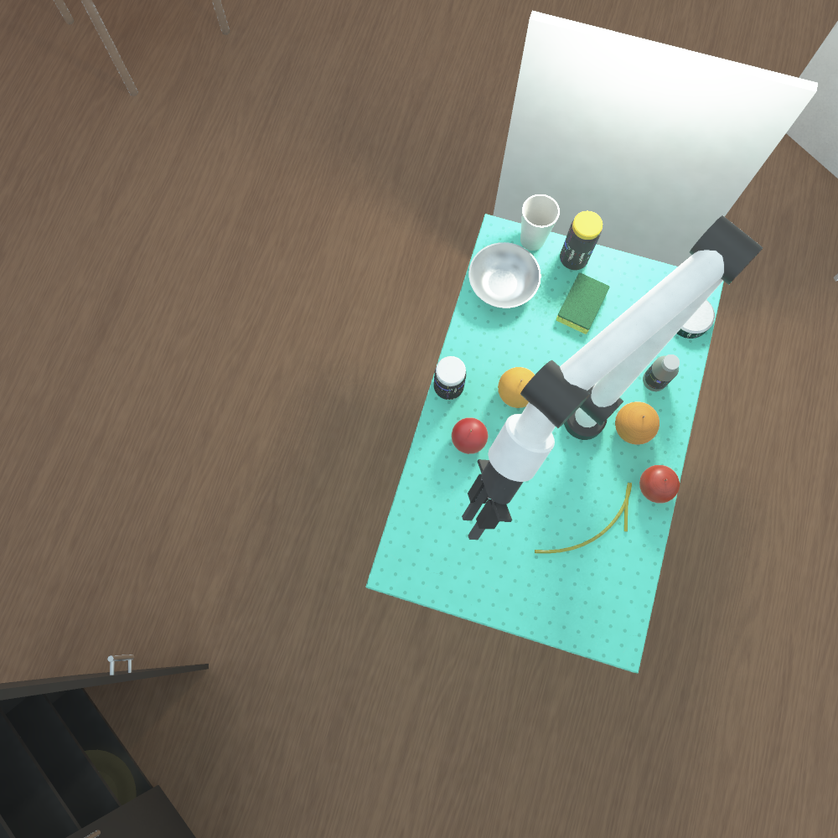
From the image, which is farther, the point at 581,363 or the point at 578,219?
the point at 578,219

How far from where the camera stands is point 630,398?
152.0cm

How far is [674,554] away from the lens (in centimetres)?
215.2

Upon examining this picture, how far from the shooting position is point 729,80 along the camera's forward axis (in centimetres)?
142.1

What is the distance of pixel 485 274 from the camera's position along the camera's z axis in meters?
1.59

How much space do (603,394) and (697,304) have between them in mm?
289

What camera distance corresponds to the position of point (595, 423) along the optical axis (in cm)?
144.9

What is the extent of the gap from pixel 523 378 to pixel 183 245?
1413mm

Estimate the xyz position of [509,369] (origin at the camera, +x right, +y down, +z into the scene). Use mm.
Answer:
(173, -94, 1479)

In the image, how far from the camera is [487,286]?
5.182 ft

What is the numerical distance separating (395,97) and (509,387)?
1.52m

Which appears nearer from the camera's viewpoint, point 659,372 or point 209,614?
point 659,372

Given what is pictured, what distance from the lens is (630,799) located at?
6.497 ft

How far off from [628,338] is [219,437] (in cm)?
153.0

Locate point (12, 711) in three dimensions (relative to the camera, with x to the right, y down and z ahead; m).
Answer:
(-0.954, 0.688, 1.810)

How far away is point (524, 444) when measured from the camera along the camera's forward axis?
3.310 ft

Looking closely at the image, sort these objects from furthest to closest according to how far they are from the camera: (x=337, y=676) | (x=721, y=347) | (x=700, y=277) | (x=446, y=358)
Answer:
(x=721, y=347), (x=337, y=676), (x=446, y=358), (x=700, y=277)
